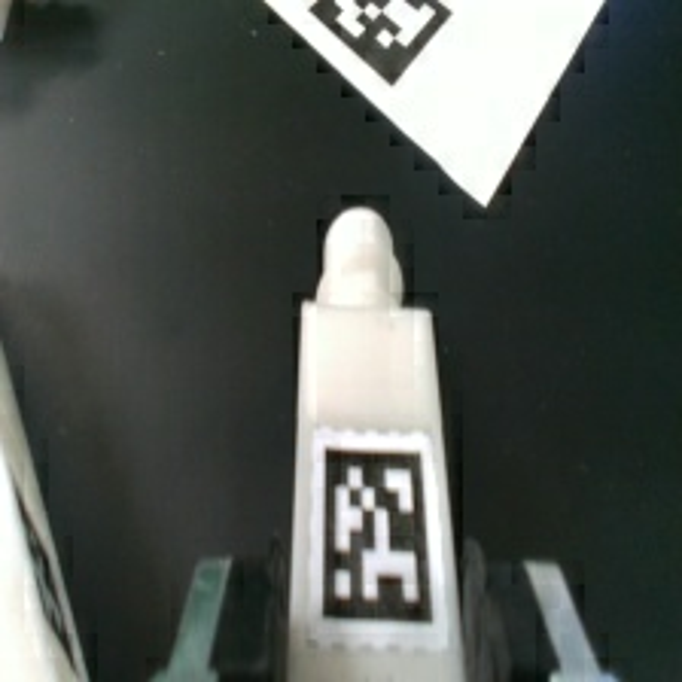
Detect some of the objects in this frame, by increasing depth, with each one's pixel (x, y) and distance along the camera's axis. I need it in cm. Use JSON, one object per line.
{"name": "white object", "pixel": [372, 598], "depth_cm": 8.1}
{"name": "white object", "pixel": [467, 80], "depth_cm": 20.2}

